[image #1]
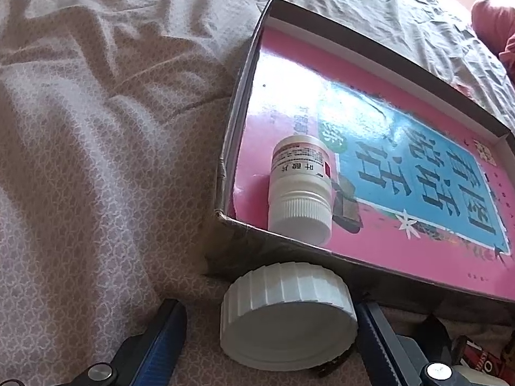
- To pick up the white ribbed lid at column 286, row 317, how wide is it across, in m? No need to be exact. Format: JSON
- {"estimate_m": 0.04}
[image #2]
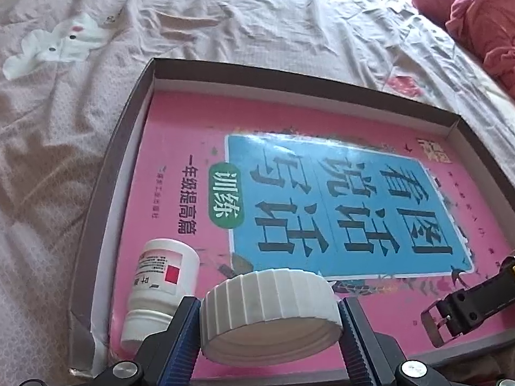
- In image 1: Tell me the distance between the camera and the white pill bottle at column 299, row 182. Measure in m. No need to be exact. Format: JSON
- {"estimate_m": 0.13}
